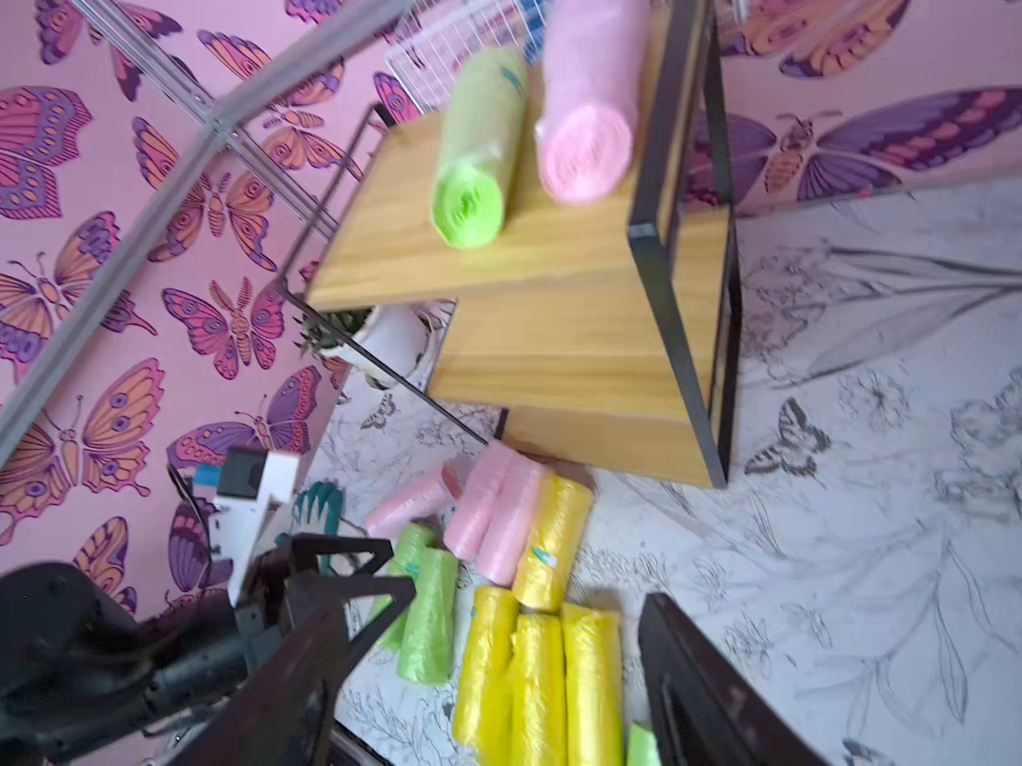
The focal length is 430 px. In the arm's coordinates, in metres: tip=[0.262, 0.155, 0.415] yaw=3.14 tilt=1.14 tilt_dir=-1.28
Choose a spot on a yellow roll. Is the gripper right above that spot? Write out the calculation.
Yellow roll: pixel (547, 562)
Going straight down, the gripper lands at: (731, 673)
Gap right in the image ≈ -0.151 m
Gap up in the image ≈ 0.093 m
Image right, in the arm's axes = (cos(yaw), sin(yaw)) = (cos(3.14), sin(3.14)) = (-1.000, 0.002)
Image up, in the arm's axes = (-sin(yaw), cos(yaw)) = (-0.002, -1.000)
Move = gap right × image right + gap up × image up = -0.151 × (-1.000, 0.002) + 0.093 × (-0.002, -1.000) = (0.151, -0.093) m
Target = tip + move = (0.262, 0.155) + (0.151, -0.093) = (0.413, 0.062) m
Length of the move = √(0.151² + (-0.093)²) = 0.177 m
Lined up (within 0.02 m)? 0.177 ≥ 0.02, so no
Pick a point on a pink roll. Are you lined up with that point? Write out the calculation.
Pink roll: pixel (598, 30)
Going straight down, the gripper lands at: (731, 673)
Gap right in the image ≈ 0.053 m, ignoring height (the point only appears left of the landing spot because of the viewpoint)
Gap up in the image ≈ 0.254 m
Image right, in the arm's axes = (cos(yaw), sin(yaw)) = (cos(3.14), sin(3.14)) = (-1.000, 0.002)
Image up, in the arm's axes = (-sin(yaw), cos(yaw)) = (-0.002, -1.000)
Move = gap right × image right + gap up × image up = 0.053 × (-1.000, 0.002) + 0.254 × (-0.002, -1.000) = (-0.054, -0.254) m
Target = tip + move = (0.262, 0.155) + (-0.054, -0.254) = (0.208, -0.099) m
Length of the move = √((-0.054)² + (-0.254)²) = 0.260 m
Lined up (within 0.02 m)? 0.260 ≥ 0.02, so no
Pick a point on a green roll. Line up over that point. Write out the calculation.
Green roll: pixel (483, 123)
Going straight down, the gripper lands at: (731, 673)
Gap right in the image ≈ -0.017 m
Gap up in the image ≈ 0.235 m
Image right, in the arm's axes = (cos(yaw), sin(yaw)) = (cos(3.14), sin(3.14)) = (-1.000, 0.002)
Image up, in the arm's axes = (-sin(yaw), cos(yaw)) = (-0.002, -1.000)
Move = gap right × image right + gap up × image up = -0.017 × (-1.000, 0.002) + 0.235 × (-0.002, -1.000) = (0.017, -0.235) m
Target = tip + move = (0.262, 0.155) + (0.017, -0.235) = (0.279, -0.080) m
Length of the move = √(0.017² + (-0.235)²) = 0.236 m
Lined up before moving (within 0.02 m)? 0.236 ≥ 0.02, so no
